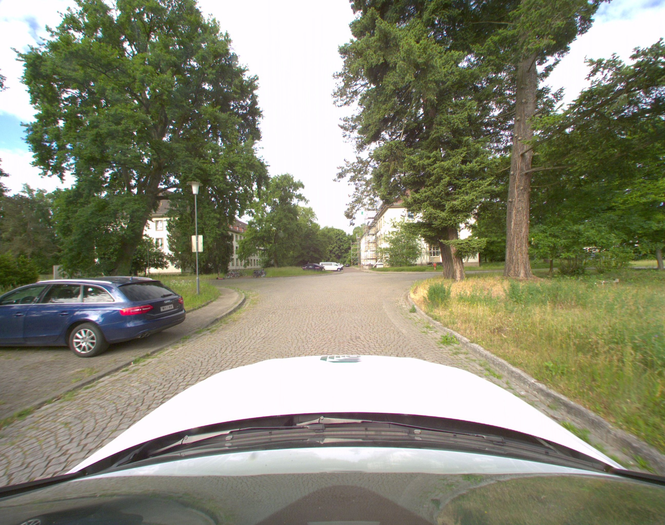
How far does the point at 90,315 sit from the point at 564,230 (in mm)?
15931

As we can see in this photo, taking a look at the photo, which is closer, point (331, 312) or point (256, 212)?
point (331, 312)

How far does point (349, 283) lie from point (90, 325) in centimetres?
1541

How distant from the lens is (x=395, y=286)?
16147mm

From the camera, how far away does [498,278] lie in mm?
11459

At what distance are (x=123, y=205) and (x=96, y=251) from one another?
26.6ft

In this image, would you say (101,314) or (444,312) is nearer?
(101,314)

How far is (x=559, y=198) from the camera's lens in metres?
11.5

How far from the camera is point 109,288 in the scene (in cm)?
487

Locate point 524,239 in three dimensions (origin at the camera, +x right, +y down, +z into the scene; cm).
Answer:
(858, -99, 1139)

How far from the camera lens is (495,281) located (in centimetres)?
1055

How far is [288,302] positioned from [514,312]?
7.68 m

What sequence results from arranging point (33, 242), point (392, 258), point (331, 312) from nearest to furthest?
1. point (331, 312)
2. point (392, 258)
3. point (33, 242)

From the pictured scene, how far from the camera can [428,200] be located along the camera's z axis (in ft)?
38.1

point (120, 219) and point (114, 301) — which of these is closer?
point (114, 301)

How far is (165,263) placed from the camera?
132 ft

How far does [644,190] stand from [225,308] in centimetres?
2548

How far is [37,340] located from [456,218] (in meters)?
13.1

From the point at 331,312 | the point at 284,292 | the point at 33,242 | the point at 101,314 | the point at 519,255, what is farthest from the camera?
the point at 33,242

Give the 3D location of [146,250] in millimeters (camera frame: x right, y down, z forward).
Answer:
(-29132, -1619, 37973)

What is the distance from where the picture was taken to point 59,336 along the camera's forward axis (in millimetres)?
4684

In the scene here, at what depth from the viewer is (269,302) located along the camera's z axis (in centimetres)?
1063

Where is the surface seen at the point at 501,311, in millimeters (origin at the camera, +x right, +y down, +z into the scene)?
(3674, 1113, 5572)
